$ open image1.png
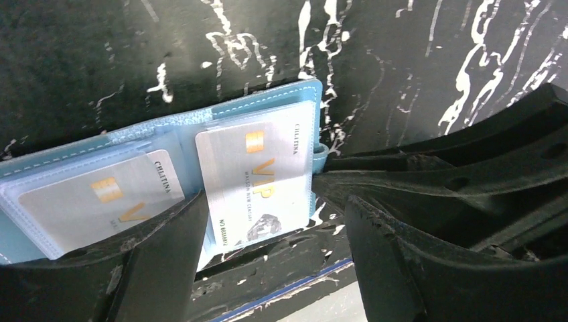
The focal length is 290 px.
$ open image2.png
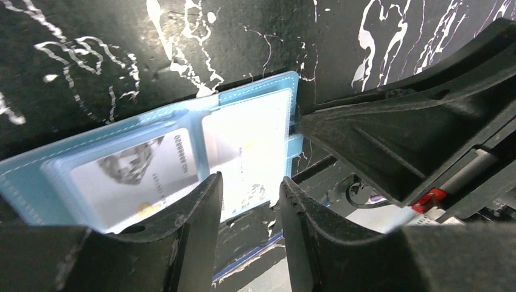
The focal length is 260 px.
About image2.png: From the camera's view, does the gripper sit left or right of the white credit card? right
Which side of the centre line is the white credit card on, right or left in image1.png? left
